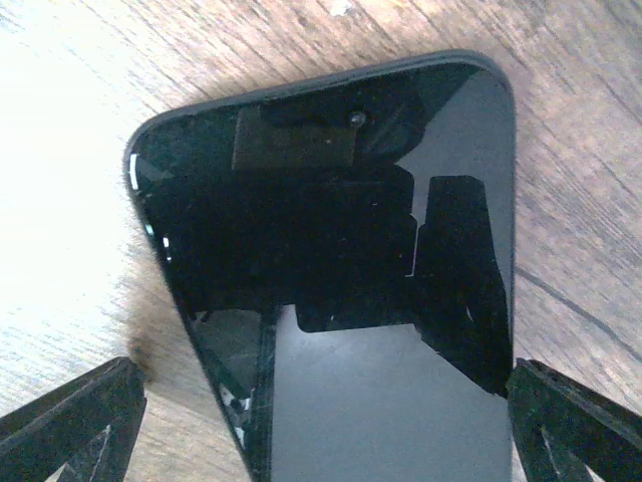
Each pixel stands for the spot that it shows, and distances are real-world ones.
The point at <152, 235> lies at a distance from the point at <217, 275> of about 1.5 centimetres.
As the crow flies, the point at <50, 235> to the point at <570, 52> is 11.4 centimetres.
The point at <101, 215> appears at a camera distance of 8.3 centimetres.
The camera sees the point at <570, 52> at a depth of 7.6 centimetres.
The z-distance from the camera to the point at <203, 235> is 7.8 centimetres.
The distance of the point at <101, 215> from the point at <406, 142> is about 6.5 centimetres.
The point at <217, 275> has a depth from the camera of 8.2 centimetres.
